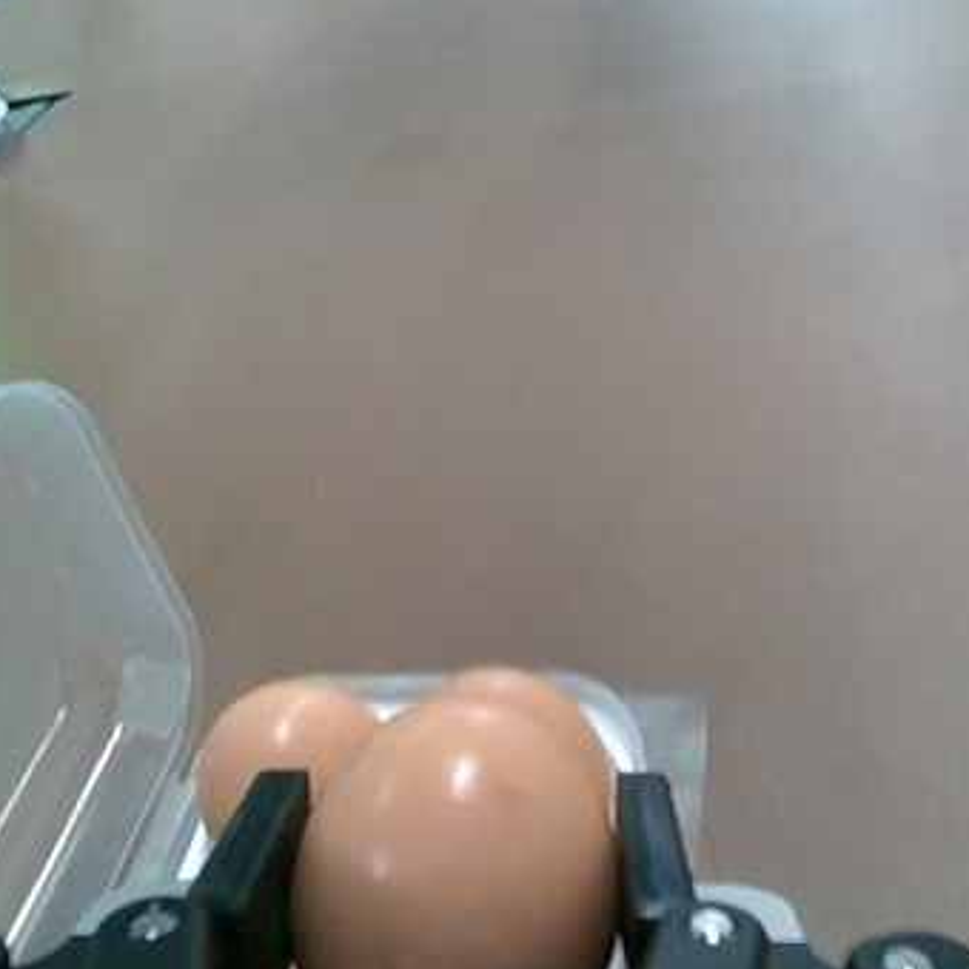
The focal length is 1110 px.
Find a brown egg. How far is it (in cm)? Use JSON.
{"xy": [294, 722], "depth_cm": 21.8}
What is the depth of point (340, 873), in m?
0.13
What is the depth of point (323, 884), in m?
0.13
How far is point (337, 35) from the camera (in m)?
0.74
